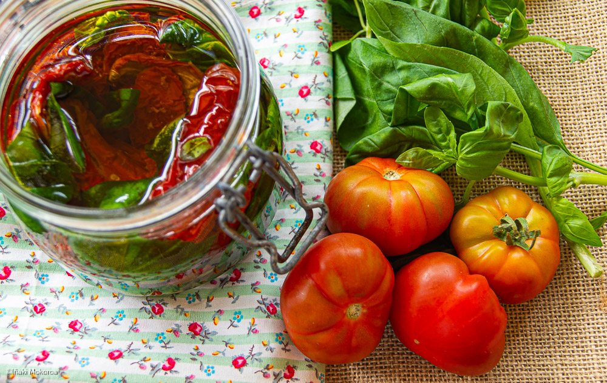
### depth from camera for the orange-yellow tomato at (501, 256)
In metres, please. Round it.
Looks like 0.36 m.

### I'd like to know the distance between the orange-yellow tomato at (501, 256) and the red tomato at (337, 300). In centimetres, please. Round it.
Just about 10 cm.

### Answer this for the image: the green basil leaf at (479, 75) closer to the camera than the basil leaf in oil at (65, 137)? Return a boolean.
False

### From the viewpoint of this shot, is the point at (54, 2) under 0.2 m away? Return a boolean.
False

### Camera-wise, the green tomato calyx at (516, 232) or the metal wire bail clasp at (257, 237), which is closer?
Closer: the metal wire bail clasp

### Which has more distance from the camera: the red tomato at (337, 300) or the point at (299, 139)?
Looks like the point at (299, 139).

